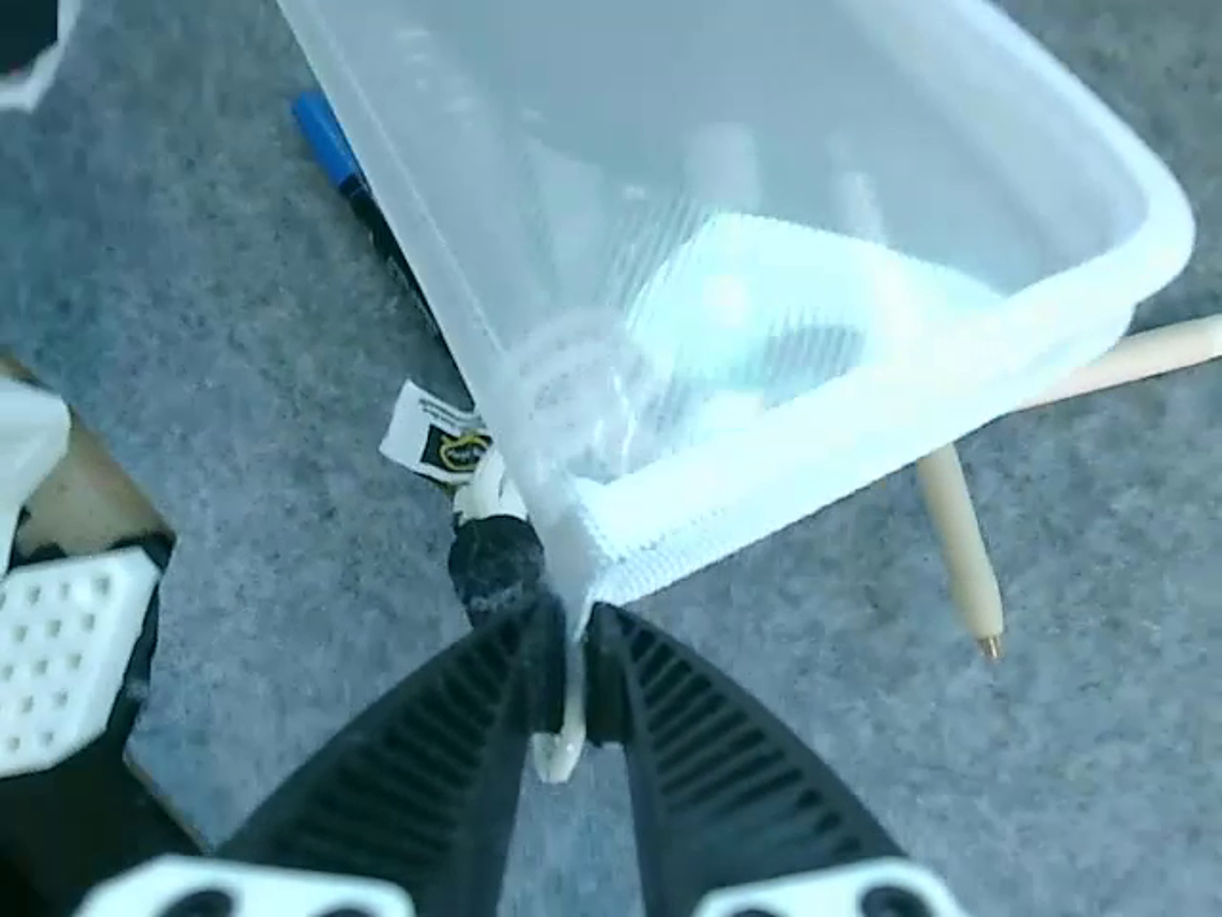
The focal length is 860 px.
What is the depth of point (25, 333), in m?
0.233
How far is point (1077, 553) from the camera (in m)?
0.243
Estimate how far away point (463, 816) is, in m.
0.088
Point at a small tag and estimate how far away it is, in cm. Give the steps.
Pixel: (440, 440)
Edge pixels: (418, 472), (451, 405)
Span in pixels = √((451 - 418)² + (472 - 405)²) = 75 px
True span ≈ 2.0 cm
Depth = focal length · true span / span in pixels = 860 · 2.0 / 75 = 22.9 cm
